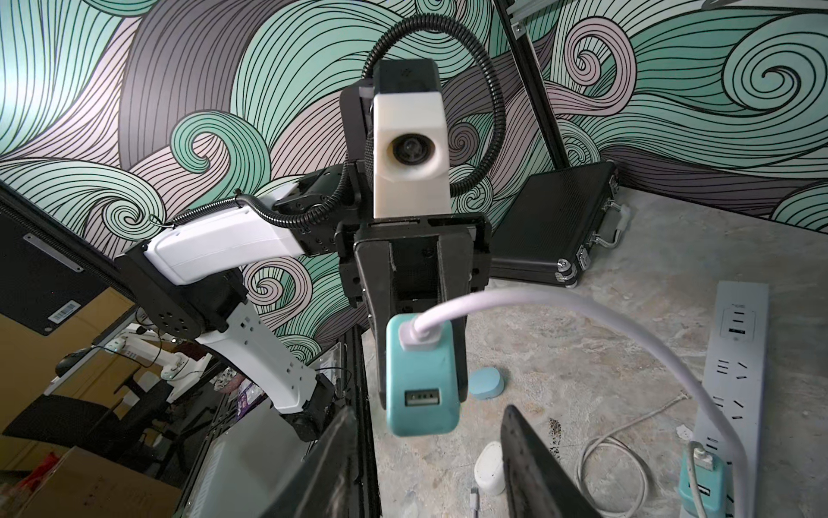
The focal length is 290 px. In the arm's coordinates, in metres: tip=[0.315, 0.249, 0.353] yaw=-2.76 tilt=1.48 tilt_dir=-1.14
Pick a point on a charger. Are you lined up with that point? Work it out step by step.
Charger: pixel (421, 381)
Spot straight below the gripper: (428, 427)
Error right in the picture ≈ 0.001 m
Error up in the picture ≈ 0.010 m
Picture right, in the arm's axes = (cos(yaw), sin(yaw)) = (cos(-2.76), sin(-2.76)) = (-0.928, -0.372)
Picture up, in the arm's axes = (-sin(yaw), cos(yaw)) = (0.372, -0.928)
Move = error right · picture right + error up · picture up = 0.001 · (-0.928, -0.372) + 0.010 · (0.372, -0.928) = (0.003, -0.010) m
Target = tip + move = (0.315, 0.249) + (0.003, -0.010) = (0.318, 0.239) m
Length of the move = √(0.003² + (-0.010)²) = 0.010 m
Lined up (within 0.02 m)? 0.010 < 0.02, so yes
